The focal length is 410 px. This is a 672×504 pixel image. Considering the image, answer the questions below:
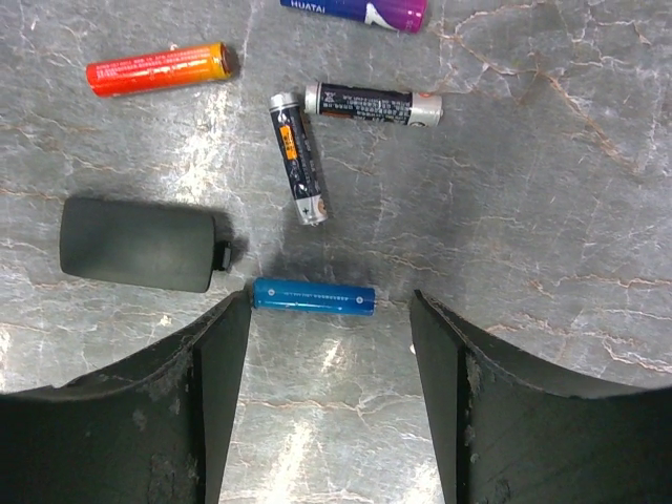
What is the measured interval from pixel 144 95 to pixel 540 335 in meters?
0.17

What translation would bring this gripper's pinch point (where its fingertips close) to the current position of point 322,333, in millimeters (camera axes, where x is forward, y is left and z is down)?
(8, 2, 13)

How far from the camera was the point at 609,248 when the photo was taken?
146 millimetres

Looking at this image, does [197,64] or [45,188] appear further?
[45,188]

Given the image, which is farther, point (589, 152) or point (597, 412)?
point (589, 152)

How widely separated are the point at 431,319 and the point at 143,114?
0.12 meters

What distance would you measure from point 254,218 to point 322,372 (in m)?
0.07

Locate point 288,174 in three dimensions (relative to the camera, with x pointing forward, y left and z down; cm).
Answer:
(13.4, 1.5, -2.5)

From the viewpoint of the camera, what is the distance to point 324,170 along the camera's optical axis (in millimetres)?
140

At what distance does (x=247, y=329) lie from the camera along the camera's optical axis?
0.15 metres

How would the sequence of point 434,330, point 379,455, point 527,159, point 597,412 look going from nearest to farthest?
point 597,412
point 434,330
point 527,159
point 379,455

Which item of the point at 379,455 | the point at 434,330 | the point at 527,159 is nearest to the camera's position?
the point at 434,330

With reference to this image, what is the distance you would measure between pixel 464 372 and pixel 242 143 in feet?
0.33

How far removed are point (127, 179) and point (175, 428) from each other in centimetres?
9.5

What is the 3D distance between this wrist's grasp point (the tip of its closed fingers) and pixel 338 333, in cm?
1.5

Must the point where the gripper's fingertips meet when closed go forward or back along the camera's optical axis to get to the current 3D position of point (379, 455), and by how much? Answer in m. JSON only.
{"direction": "forward", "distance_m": 0.022}

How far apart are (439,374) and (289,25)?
0.376 ft

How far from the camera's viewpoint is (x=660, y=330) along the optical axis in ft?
0.51

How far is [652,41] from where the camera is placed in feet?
0.42

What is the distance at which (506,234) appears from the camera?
0.14 meters

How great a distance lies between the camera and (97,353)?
161mm

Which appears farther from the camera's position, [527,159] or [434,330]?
[527,159]

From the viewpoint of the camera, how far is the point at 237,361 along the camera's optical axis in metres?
0.13

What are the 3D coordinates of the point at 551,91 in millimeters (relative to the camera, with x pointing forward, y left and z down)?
(132, -71, -52)

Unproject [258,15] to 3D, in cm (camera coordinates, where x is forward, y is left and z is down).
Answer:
(12.8, 2.4, -7.4)

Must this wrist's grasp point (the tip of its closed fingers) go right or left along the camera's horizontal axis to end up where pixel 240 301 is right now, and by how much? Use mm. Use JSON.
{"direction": "left", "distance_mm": 30}

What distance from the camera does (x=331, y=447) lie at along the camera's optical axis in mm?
171
